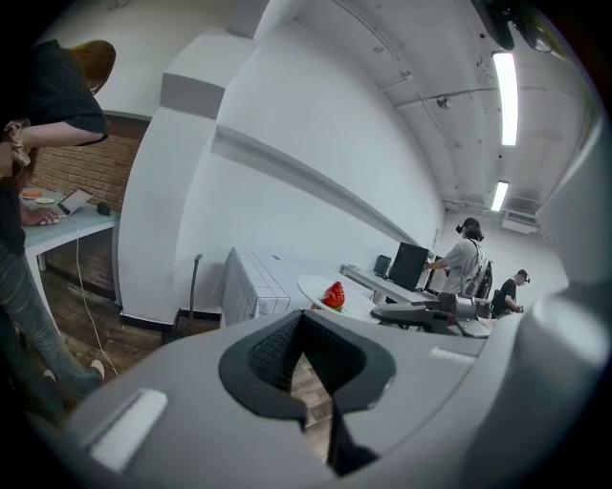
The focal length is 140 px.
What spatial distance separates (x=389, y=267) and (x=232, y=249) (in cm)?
182.7

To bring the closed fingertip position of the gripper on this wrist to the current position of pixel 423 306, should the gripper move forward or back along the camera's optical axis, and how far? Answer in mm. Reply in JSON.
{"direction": "forward", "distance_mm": 57}

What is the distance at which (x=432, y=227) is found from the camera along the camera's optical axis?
265.6 cm

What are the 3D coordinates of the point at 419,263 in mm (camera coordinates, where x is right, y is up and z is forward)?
(1091, -197, 1160)

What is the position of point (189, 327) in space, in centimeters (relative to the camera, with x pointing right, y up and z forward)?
(-80.0, -59.1, 75.9)

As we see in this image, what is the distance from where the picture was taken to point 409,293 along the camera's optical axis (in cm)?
111.4

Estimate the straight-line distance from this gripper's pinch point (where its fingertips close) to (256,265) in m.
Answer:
0.615

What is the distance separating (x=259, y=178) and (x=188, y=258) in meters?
0.672

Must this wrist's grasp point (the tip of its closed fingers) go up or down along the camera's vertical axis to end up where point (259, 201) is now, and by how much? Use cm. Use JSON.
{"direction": "up", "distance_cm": 31.7}

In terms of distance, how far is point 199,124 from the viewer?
0.494 meters

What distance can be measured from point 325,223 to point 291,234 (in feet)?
1.072

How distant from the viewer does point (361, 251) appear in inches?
61.07

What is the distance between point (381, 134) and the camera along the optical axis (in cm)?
119.0

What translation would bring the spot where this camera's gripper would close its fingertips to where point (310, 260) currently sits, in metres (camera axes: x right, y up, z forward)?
(0.037, -0.097, 1.100)

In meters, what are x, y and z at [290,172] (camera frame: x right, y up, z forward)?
(-0.102, 0.490, 0.945)

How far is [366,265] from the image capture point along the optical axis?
5.492 ft

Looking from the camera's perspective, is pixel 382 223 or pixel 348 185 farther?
pixel 382 223

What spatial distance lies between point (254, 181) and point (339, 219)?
783mm

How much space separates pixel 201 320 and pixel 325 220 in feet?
4.117

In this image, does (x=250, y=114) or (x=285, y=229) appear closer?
(x=250, y=114)

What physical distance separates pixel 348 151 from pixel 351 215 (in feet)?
1.893

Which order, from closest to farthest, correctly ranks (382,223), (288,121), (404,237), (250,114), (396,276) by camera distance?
(250,114) < (288,121) < (396,276) < (382,223) < (404,237)

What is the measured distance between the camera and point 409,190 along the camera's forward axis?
5.573ft

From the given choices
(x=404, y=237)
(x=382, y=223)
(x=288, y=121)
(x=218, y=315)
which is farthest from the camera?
(x=404, y=237)

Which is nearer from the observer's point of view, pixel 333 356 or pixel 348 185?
pixel 333 356

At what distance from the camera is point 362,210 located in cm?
140.7

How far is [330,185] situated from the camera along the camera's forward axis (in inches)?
43.93
